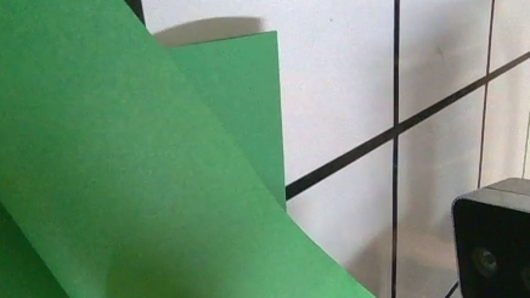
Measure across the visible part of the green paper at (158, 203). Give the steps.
Real size ≈ 3.7 cm
Endpoints: (61, 285), (233, 141)
Size in the image = √((233 - 61)² + (285 - 141)²) = 224 px
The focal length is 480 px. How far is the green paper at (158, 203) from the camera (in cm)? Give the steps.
Distance = focal length × real size / size in the image = 480 × 3.7 / 224 = 7.9 cm
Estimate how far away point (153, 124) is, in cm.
7.6
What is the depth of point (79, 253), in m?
0.075
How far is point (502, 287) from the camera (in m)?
0.150
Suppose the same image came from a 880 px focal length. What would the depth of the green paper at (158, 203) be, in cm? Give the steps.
Distance = focal length × real size / size in the image = 880 × 3.7 / 224 = 14.5 cm
